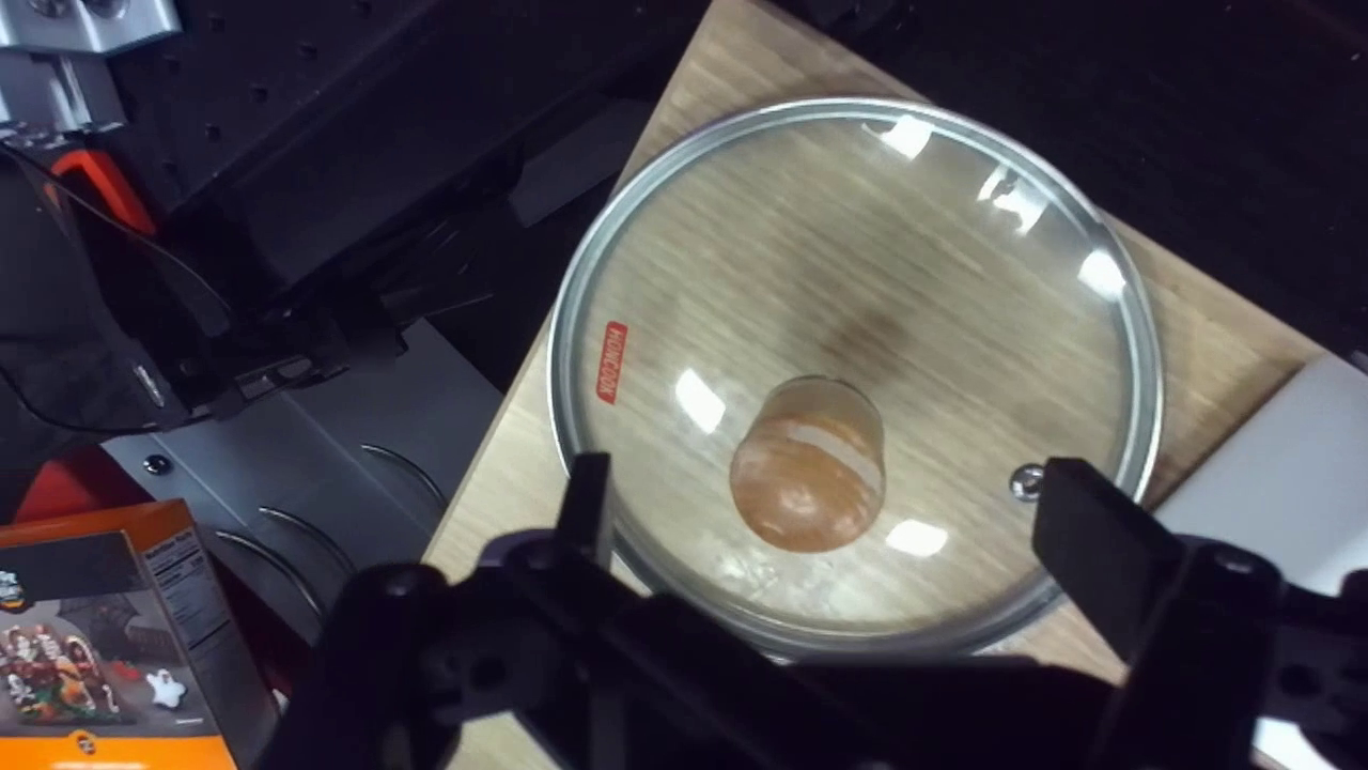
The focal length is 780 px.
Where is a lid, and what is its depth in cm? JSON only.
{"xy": [848, 242], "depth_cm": 22.9}
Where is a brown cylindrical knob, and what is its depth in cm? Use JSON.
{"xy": [809, 452], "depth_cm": 18.8}
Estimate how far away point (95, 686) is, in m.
0.624
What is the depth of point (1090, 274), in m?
0.216
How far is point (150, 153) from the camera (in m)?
0.292
